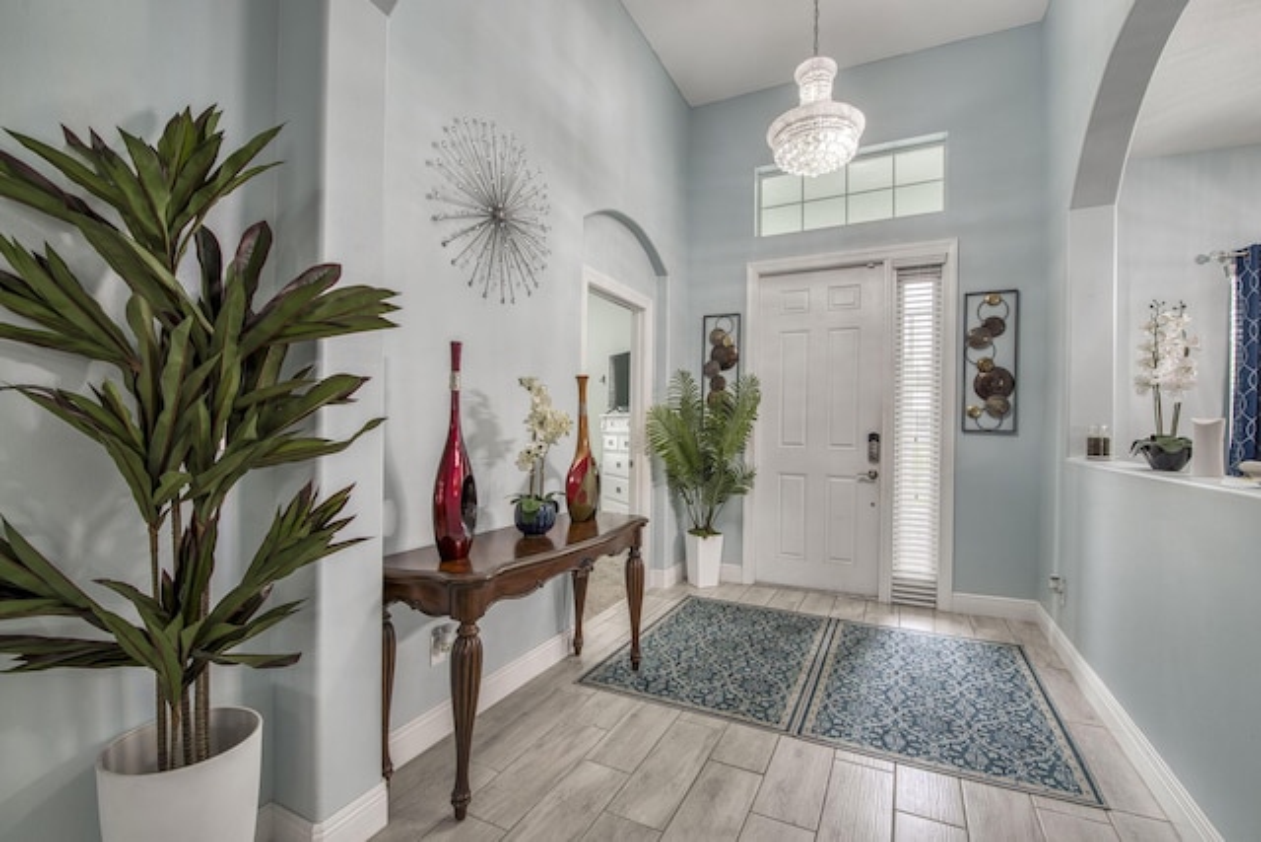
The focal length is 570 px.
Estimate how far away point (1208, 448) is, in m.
1.945
